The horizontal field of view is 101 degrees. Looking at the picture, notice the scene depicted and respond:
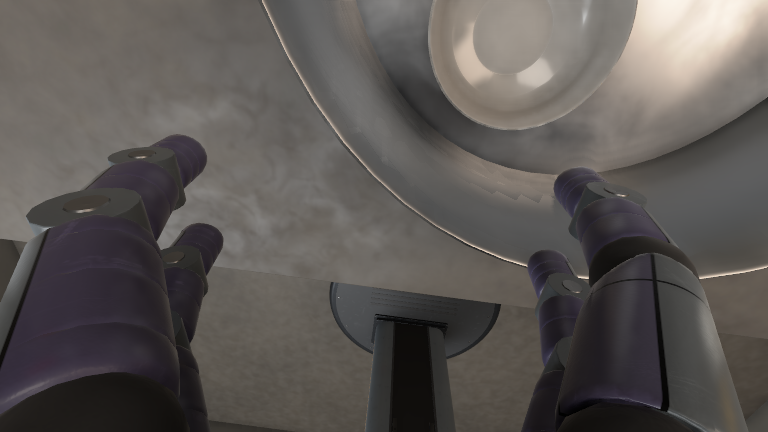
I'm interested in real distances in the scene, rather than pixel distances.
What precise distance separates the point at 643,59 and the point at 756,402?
2.349 meters

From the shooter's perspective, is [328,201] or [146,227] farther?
[328,201]

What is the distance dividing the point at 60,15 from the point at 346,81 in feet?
0.956

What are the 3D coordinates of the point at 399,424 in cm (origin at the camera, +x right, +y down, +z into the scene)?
(3.9, 52.7, 80.5)

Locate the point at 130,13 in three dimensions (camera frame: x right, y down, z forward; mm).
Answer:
(-223, -178, 280)

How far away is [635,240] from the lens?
0.271ft

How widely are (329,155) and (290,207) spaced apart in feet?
0.256

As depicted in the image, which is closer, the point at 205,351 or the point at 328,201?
the point at 328,201

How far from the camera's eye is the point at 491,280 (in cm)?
38.7

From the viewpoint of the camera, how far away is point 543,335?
12.2 cm

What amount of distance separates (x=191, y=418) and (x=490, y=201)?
0.223 metres

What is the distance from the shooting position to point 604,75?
23.3 centimetres

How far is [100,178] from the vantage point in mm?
92

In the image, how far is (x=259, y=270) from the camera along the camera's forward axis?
401 millimetres

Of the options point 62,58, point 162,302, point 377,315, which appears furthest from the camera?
point 377,315

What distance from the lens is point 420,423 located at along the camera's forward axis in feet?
2.667

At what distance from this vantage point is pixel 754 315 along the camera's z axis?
0.387m

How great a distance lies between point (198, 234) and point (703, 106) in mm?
405

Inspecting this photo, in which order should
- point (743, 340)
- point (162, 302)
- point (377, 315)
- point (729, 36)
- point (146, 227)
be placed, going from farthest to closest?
point (743, 340), point (377, 315), point (729, 36), point (146, 227), point (162, 302)

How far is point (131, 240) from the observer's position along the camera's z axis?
0.069 m

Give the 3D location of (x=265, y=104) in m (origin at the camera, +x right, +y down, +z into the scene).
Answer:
(-0.115, -0.108, 0.308)

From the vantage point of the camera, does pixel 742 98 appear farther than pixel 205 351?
No

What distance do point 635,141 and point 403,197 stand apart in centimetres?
24.9
